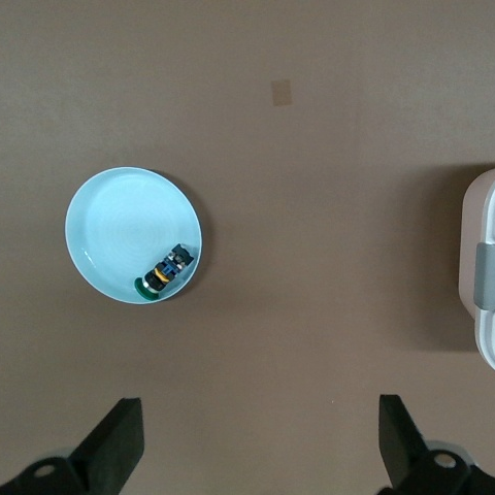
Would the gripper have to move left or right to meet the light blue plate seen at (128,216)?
Left
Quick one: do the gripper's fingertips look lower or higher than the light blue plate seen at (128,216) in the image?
Lower
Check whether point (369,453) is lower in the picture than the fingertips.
Yes
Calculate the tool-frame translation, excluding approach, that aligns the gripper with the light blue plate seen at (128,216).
Left by 20.8 cm and up by 7.8 cm
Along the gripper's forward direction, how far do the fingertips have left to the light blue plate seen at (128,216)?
38.4 cm
